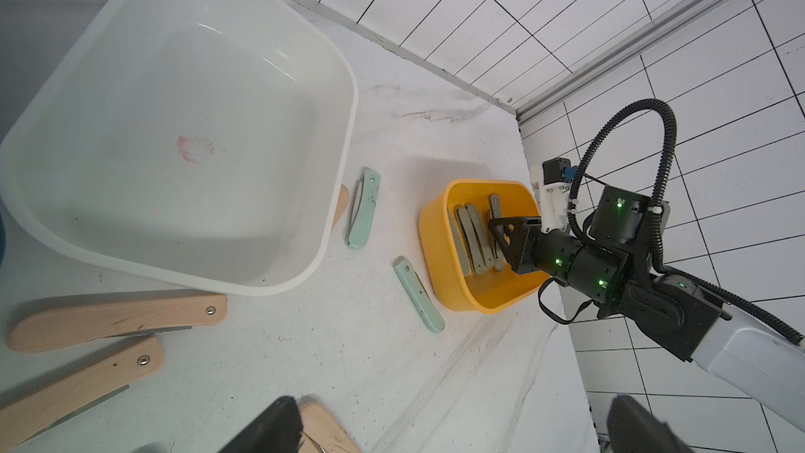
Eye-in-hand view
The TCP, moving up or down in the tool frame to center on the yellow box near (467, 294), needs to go 0.141 meters down.
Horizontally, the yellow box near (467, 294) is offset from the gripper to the right.
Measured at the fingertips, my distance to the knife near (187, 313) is 0.225 meters.
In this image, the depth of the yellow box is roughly 0.368 meters.
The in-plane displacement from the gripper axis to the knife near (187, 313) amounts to 0.184 meters left and 0.064 meters down.
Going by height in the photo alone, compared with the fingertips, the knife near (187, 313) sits higher.
